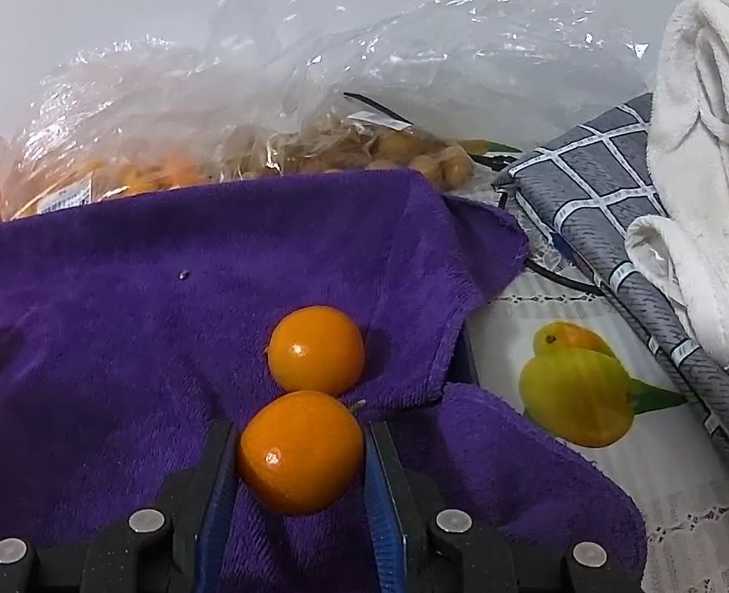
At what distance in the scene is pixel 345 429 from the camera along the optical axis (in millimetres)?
107

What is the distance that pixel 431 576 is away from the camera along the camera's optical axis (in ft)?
0.219

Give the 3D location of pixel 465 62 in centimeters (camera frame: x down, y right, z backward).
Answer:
(-12.3, 5.6, -21.7)

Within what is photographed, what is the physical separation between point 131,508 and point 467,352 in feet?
0.409

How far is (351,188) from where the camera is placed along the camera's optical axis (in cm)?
22.8

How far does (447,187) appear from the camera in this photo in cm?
27.5

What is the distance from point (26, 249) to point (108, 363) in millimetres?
132

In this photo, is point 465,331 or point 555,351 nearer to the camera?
point 465,331

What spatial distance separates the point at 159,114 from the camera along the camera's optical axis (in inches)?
10.65

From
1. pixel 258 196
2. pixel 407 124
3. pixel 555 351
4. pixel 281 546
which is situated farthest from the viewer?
pixel 407 124

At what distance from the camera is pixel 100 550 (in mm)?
58

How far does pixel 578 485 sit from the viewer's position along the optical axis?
101 mm

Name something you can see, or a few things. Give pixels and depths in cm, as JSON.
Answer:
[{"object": "round orange fruit", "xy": [300, 454], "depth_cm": 10.0}]

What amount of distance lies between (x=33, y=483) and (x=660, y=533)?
0.233 m

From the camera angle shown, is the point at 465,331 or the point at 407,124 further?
the point at 407,124

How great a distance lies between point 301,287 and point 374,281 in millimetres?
34

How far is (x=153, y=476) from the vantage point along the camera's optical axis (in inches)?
5.54

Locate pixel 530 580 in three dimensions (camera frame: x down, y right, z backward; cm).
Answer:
(4.8, 3.1, -6.5)
